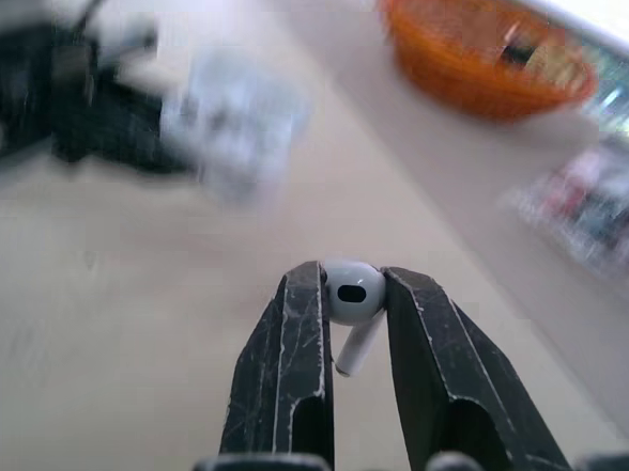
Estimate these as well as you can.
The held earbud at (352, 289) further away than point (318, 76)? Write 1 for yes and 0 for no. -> 0
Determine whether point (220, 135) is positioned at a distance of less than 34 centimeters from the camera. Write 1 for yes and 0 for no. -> 1
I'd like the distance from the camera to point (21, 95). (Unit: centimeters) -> 17.0 centimeters
